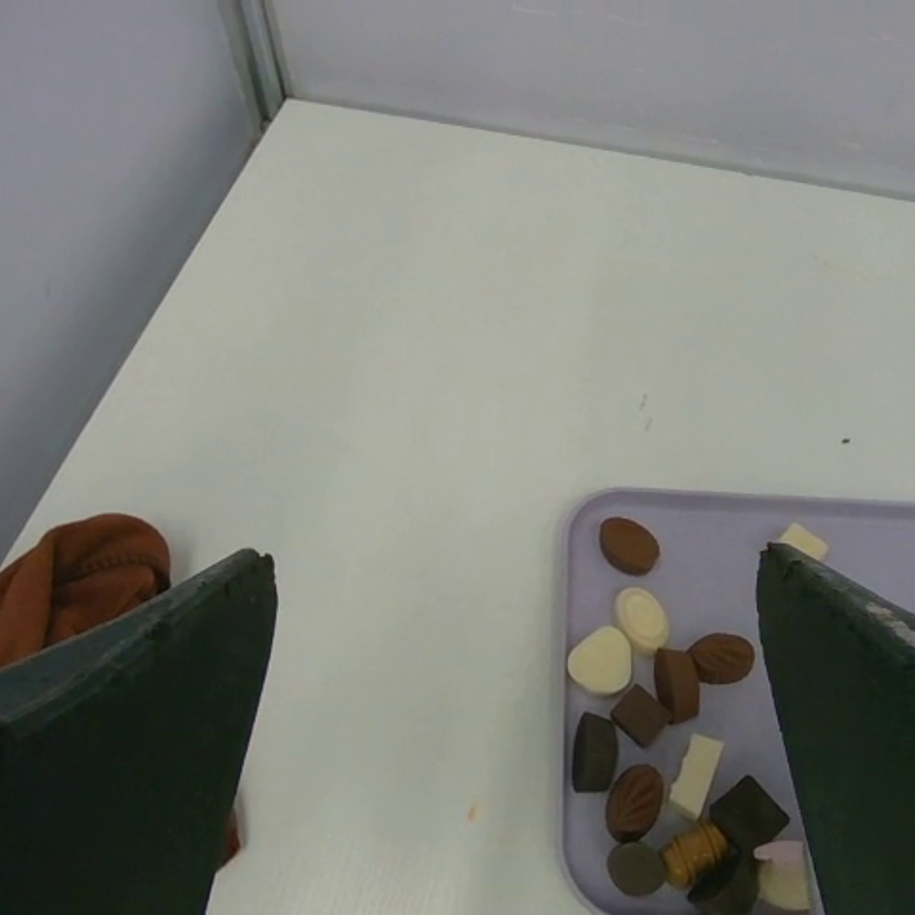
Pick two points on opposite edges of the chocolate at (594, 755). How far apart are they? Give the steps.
True span ≈ 3.5 cm
Edge pixels: (594, 713), (594, 792)
Apparent span = 792 - 713 = 79 px
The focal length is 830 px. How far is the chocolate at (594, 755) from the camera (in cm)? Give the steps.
Distance from the camera = focal length * true span / apparent span = 830 * 3.5 / 79 = 36.8 cm
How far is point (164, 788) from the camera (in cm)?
10.1
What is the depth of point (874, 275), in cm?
58.6
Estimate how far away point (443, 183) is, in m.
0.624
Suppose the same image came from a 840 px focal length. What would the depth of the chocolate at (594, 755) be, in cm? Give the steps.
Distance from the camera = focal length * true span / apparent span = 840 * 3.5 / 79 = 37.2 cm
